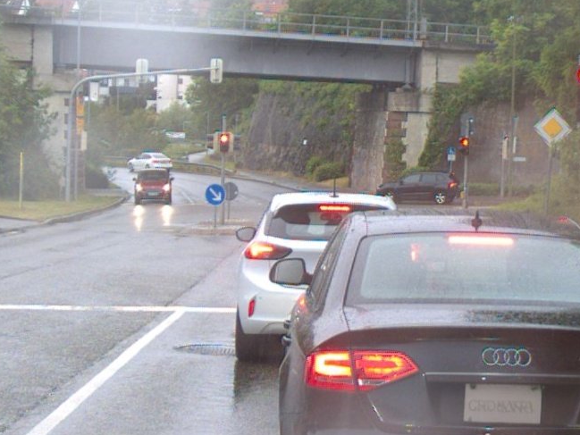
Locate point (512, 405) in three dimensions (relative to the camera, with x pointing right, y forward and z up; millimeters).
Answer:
(850, 5493, -685)

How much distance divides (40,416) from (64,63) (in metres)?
69.6

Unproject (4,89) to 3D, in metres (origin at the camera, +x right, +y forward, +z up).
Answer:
(-12.90, 66.24, 5.54)

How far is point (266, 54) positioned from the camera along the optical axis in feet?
262

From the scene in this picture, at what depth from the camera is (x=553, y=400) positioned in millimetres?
5495

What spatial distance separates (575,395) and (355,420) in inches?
33.4

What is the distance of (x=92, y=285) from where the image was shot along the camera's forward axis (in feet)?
71.4

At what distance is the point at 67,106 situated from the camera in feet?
253

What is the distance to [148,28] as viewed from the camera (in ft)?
254

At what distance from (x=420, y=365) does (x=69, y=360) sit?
7.27 meters

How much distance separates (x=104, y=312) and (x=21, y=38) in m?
61.0

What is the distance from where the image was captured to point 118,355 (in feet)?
42.0

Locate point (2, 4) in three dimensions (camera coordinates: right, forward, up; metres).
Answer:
(-14.95, 75.82, 10.57)

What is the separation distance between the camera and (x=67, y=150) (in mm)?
77366

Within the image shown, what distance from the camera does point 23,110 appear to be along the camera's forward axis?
67210mm

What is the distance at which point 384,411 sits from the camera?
5500mm
